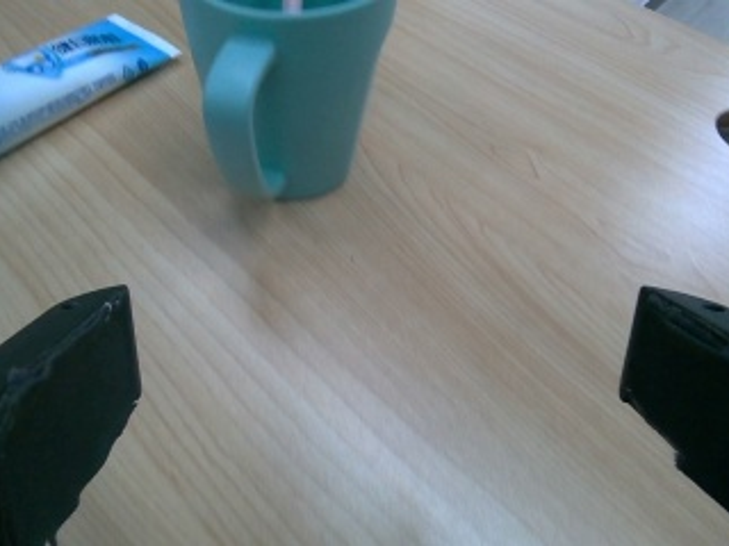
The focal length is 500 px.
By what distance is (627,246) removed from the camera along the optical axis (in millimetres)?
251

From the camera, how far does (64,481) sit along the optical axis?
6.2 centimetres

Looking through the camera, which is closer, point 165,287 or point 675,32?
point 165,287

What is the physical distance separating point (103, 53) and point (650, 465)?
332 millimetres

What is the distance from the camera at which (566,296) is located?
23.1cm

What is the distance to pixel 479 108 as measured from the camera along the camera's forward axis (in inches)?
11.81

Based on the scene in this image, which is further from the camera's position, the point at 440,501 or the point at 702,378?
the point at 440,501

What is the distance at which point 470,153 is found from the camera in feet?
0.91

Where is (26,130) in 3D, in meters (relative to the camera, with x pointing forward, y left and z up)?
(0.242, 0.173, 0.073)

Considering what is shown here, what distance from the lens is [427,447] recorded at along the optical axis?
0.19 metres

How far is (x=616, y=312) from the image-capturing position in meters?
0.23

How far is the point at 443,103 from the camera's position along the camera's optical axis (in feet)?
0.98

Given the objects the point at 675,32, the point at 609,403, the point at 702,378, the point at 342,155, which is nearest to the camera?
the point at 702,378

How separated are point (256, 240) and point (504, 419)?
133 mm

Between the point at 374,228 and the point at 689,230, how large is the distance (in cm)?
16.2

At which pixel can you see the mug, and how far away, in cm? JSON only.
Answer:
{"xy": [292, 94], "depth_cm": 18.4}

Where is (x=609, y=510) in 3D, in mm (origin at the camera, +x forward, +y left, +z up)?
(182, -88, -86)

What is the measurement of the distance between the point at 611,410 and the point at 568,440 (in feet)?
0.08
